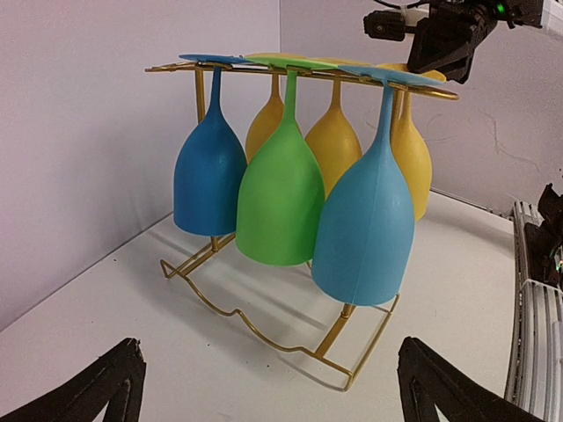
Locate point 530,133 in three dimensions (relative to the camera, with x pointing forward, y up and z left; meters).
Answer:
(0.522, 0.175, -0.620)

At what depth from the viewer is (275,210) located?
0.789 feet

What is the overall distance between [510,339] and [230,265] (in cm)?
49.6

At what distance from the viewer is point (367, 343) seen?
376 millimetres

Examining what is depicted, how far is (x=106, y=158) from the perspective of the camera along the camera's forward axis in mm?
493

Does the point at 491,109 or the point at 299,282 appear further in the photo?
the point at 491,109

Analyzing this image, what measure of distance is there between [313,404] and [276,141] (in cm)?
30.5

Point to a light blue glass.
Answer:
(365, 229)

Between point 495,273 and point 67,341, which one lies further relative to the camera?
point 495,273

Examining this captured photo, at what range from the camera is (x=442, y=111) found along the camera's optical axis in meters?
0.64

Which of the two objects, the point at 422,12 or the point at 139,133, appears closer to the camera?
the point at 422,12

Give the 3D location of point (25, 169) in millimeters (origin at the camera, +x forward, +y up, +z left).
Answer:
(366, 59, 398)

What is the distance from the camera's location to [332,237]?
226 mm

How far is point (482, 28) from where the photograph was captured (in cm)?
26.3

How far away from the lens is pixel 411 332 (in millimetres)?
383

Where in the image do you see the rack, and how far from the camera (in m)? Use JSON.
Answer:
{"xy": [264, 338], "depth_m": 0.387}

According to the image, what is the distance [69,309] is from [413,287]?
58.8 centimetres

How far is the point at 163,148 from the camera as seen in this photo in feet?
1.97

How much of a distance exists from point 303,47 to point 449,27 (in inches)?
22.99
